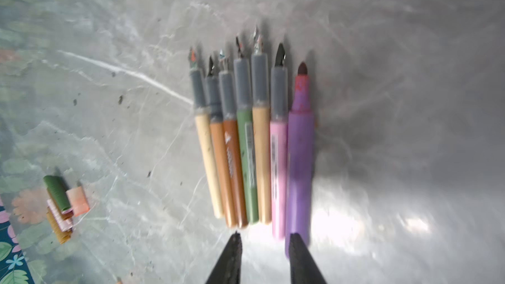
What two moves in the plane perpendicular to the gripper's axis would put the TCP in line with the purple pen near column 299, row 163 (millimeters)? 23 mm to the right, then 23 mm up
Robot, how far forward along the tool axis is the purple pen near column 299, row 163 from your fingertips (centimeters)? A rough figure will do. about 3 cm
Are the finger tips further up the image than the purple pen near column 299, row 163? no
